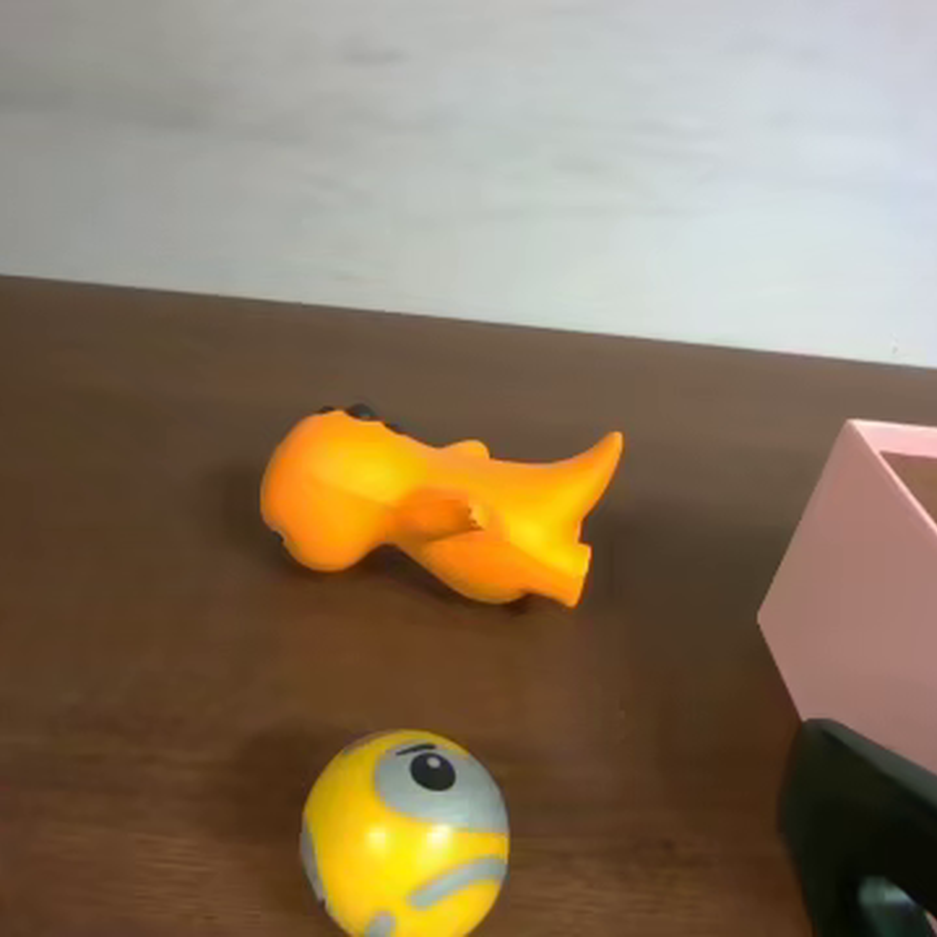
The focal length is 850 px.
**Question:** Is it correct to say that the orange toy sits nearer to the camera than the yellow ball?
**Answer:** no

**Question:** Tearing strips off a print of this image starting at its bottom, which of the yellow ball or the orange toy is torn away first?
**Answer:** the yellow ball

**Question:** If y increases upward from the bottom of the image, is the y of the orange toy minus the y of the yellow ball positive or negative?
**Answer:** positive

